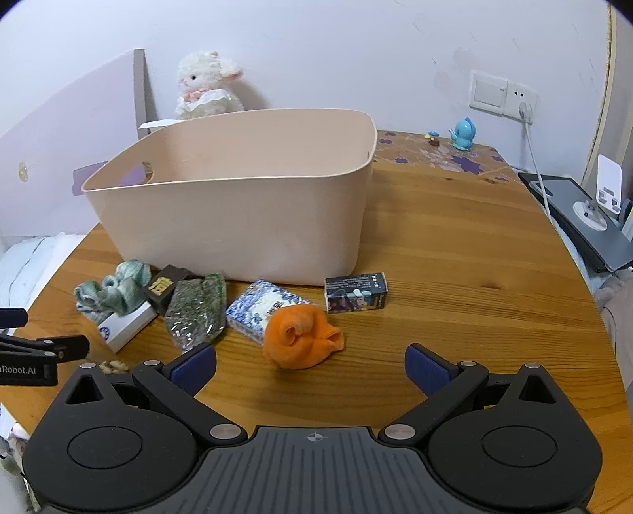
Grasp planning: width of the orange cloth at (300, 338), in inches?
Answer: 2.0 inches
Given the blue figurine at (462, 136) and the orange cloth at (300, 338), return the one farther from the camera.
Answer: the blue figurine
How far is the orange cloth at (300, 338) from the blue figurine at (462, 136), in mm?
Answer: 548 millimetres
